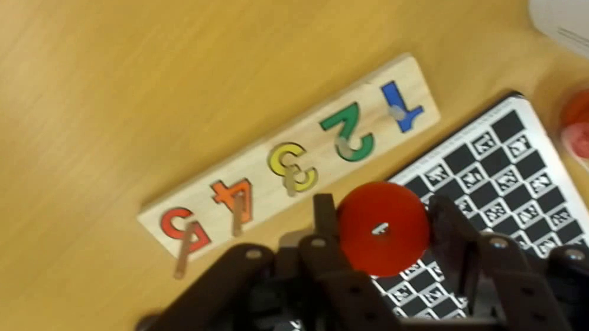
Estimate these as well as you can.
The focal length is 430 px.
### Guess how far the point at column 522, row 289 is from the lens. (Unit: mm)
about 96 millimetres

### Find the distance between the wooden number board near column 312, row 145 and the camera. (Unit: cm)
about 29.2 centimetres

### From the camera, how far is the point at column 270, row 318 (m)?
about 0.118 metres

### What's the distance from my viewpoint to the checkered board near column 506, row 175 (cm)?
about 32.5 centimetres

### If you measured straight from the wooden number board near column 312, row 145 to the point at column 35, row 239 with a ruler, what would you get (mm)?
about 211 millimetres

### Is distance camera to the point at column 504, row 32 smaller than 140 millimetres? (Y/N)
N

